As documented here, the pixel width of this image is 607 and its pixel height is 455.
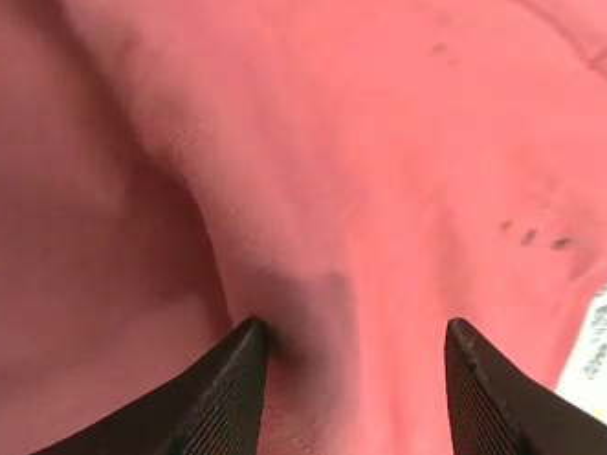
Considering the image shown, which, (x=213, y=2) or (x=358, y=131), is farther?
(x=358, y=131)

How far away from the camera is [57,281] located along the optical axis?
0.147 meters

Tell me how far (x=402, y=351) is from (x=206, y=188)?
0.090 meters

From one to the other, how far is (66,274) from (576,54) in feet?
0.504

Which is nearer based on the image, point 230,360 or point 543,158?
point 230,360

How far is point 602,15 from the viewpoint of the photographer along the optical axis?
20.9cm

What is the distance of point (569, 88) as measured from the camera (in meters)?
0.210

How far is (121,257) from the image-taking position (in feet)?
0.501

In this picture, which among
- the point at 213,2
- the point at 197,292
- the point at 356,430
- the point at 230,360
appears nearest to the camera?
the point at 230,360

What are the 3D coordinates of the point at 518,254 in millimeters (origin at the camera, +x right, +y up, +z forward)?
(69, -8, 225)

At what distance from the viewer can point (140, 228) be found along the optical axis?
153 mm

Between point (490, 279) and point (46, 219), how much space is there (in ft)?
0.440

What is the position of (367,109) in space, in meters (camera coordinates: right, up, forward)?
(0.016, 0.029, 0.175)

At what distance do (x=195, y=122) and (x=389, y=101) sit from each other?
58 millimetres

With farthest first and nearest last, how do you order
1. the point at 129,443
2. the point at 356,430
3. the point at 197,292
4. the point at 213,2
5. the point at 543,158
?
the point at 543,158 → the point at 356,430 → the point at 197,292 → the point at 213,2 → the point at 129,443

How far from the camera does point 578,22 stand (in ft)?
0.672

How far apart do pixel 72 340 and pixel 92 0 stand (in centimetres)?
6.8

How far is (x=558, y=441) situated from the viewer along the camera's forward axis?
0.081 m

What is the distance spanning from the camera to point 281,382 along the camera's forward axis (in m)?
0.172

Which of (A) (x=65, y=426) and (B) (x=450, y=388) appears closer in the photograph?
(B) (x=450, y=388)

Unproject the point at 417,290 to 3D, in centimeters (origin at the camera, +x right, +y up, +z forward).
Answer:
(3.3, -1.8, 20.5)

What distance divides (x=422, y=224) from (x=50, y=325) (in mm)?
100

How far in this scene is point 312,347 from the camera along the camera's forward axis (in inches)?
6.57
